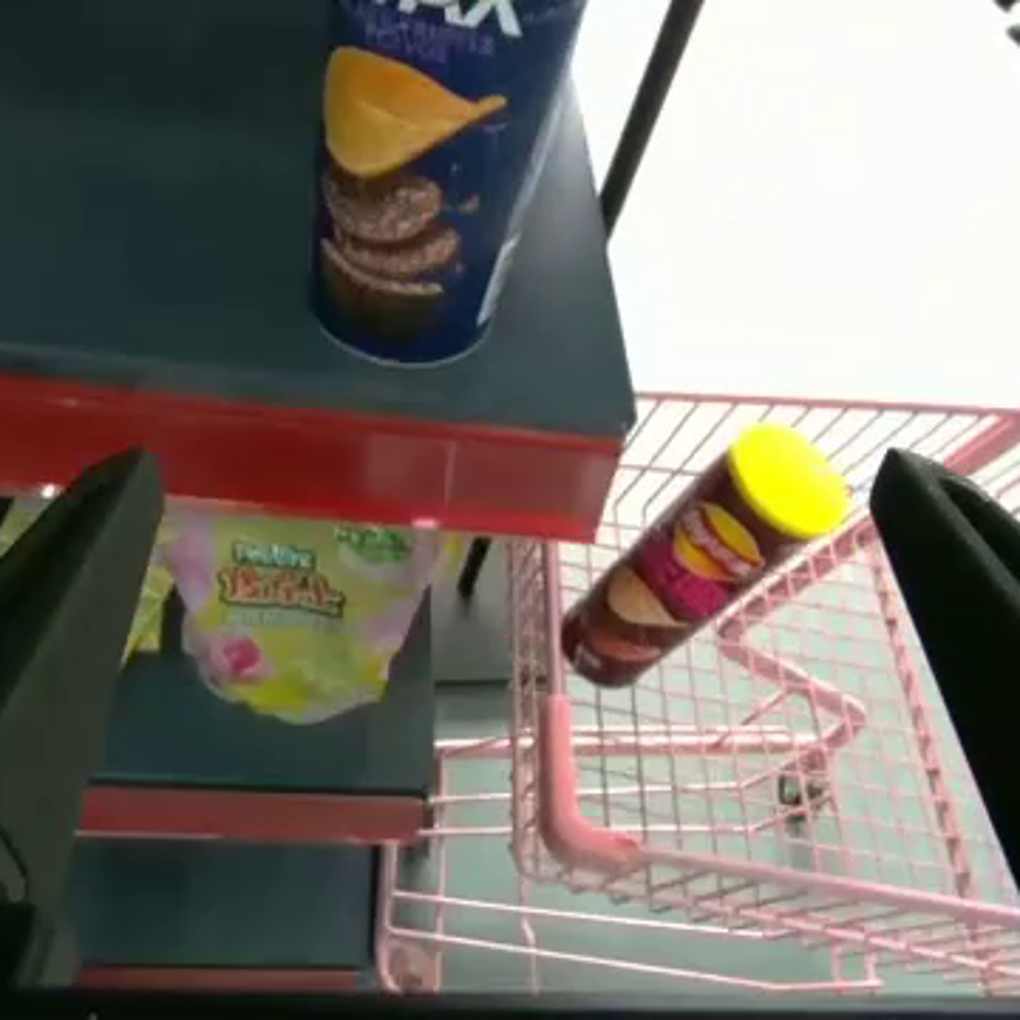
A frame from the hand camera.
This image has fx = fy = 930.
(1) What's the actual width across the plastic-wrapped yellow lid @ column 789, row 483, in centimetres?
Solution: 6.6
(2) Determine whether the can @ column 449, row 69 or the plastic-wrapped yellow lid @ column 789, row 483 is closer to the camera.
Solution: can
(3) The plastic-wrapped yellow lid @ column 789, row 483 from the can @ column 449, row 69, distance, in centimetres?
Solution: 33.0
